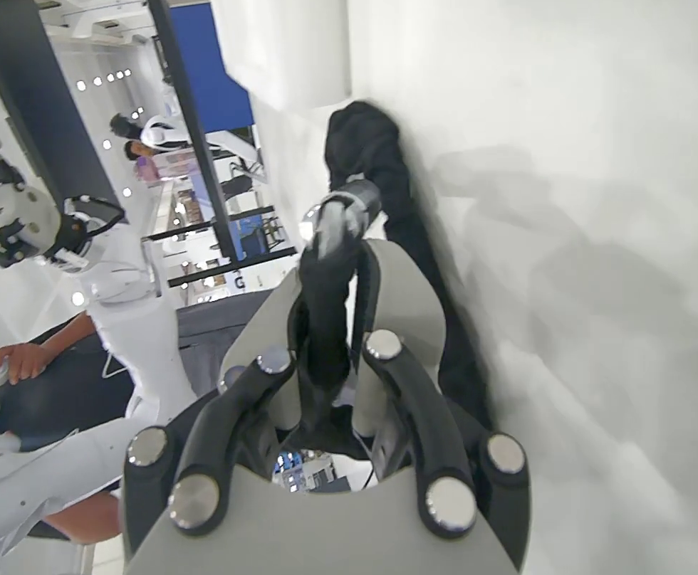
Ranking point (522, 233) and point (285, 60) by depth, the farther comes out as point (285, 60).
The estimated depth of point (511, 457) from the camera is 6.9 cm.
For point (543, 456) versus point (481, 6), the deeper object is point (543, 456).
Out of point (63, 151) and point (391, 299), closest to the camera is point (391, 299).
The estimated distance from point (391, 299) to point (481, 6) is 9.6 cm.
